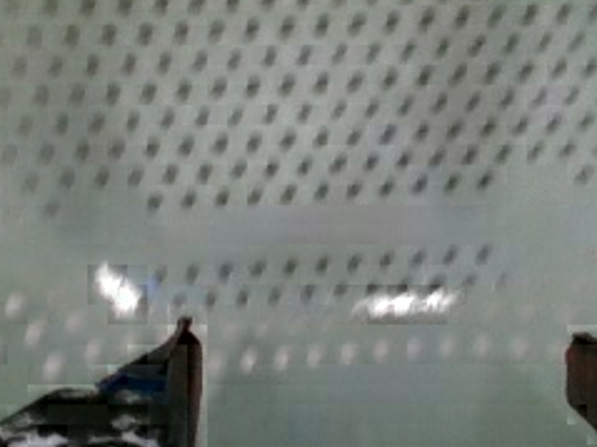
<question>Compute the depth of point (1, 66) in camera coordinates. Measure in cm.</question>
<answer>19.8</answer>
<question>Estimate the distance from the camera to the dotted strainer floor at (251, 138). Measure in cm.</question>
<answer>20.8</answer>
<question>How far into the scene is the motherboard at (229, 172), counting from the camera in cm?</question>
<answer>Can't see any motherboard</answer>
